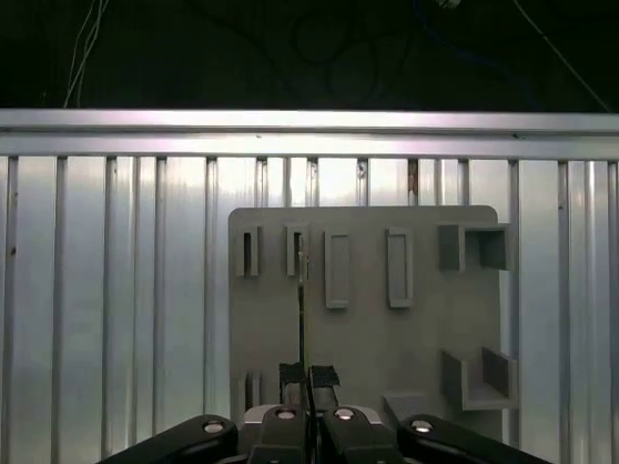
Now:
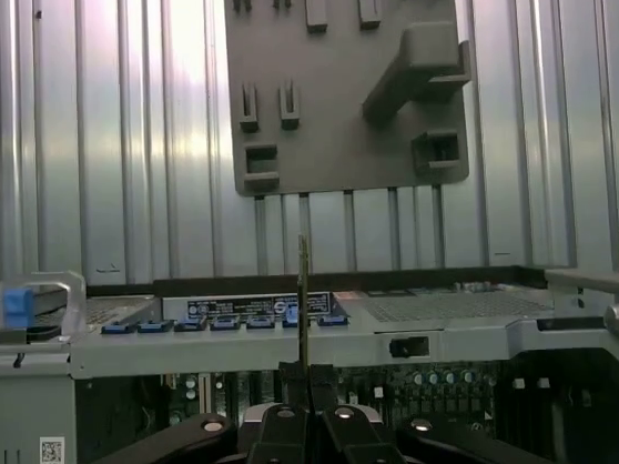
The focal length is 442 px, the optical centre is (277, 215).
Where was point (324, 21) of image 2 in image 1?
[345, 304]
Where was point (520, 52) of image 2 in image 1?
[571, 337]
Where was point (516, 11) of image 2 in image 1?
[569, 287]
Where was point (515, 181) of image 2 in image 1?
out of view
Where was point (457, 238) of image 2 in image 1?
out of view
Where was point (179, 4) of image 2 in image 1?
[176, 257]
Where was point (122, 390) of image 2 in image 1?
out of view
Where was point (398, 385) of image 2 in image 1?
out of view
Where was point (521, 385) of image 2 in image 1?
out of view
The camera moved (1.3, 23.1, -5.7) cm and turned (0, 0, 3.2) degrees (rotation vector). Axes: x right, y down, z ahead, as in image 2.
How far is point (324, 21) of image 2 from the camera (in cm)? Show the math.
Same point in image 1: (345, 304)
Lens distortion: small
Without the rotation = (345, 304) rotated by (0, 0, -3.2) degrees = (350, 300)
Disparity in y = 300 − 21 = 279 px
Pixels from centre = 300 − 215 = 85 px
Depth = (focal length × move down − pixels from centre × move ahead) / disparity = (442 × 23.1 − 85 × (-5.7)) / 279 = (10210.2 − (-484.5)) / 279 = 10694.7 / 279 = 38.3 cm
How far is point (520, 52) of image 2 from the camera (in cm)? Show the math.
Same point in image 1: (571, 337)
Lens distortion: small
Without the rotation = (571, 337) rotated by (0, 0, -3.2) degrees = (577, 320)
Disparity in y = 320 − 52 = 268 px
Pixels from centre = 320 − 215 = 105 px
Depth = (focal length × move down − pixels from centre × move ahead) / disparity = (442 × 23.1 − 105 × (-5.7)) / 268 = (10210.2 − (-598.5)) / 268 = 10808.7 / 268 = 40.3 cm
